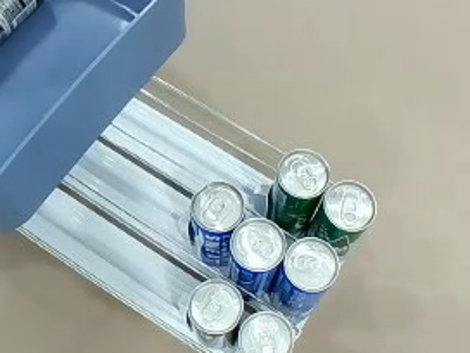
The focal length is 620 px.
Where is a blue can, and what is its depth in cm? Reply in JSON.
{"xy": [256, 241], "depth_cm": 56.8}
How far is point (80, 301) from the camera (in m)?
0.70
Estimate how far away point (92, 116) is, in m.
0.49
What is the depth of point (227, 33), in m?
0.80
